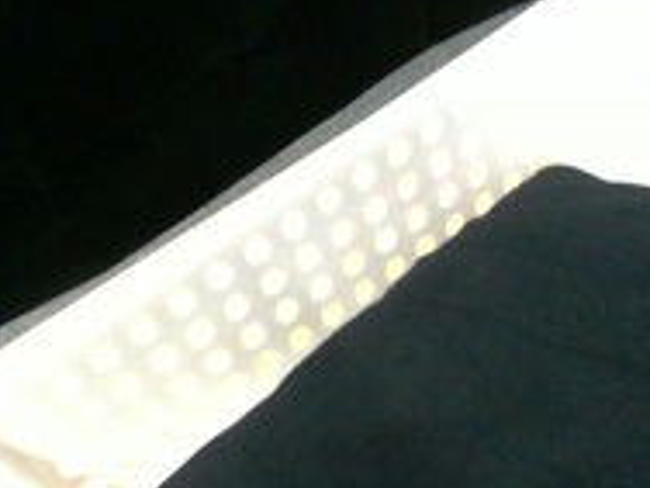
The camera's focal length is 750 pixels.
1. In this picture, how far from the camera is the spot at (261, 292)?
0.259 metres from the camera.
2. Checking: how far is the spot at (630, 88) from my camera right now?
Somewhere near 0.307 metres.
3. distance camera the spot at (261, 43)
Somewhere near 1.041 metres.
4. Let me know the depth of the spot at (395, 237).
0.285 metres or so.
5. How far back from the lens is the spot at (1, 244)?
Looks like 0.953 metres.
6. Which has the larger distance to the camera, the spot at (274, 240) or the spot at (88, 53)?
The spot at (88, 53) is more distant.
